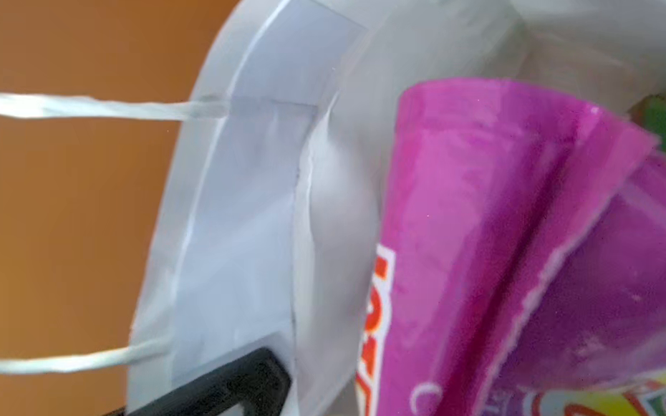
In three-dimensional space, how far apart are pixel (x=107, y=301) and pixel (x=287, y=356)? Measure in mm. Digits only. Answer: 414
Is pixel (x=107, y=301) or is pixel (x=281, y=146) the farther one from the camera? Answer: pixel (x=107, y=301)
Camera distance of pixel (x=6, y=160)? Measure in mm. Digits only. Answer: 466
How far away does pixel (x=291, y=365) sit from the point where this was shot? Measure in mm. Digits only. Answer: 169
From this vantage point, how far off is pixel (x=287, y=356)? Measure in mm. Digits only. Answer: 169
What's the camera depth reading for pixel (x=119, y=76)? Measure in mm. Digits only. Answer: 519
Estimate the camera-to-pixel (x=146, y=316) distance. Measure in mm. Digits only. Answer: 146
